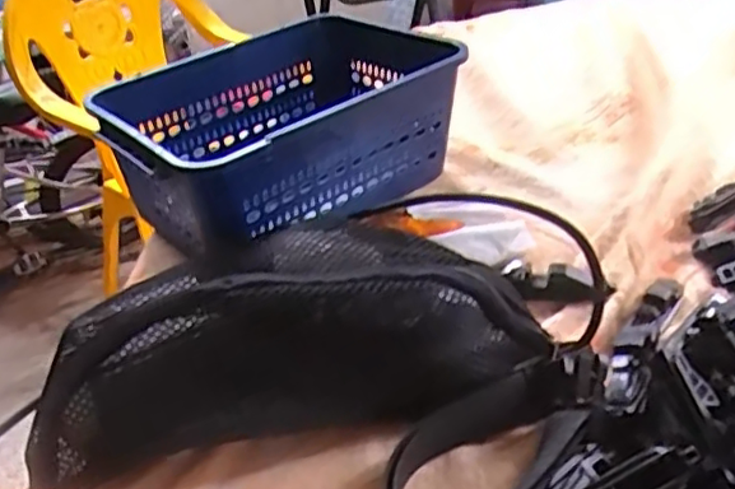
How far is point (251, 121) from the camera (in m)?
0.49
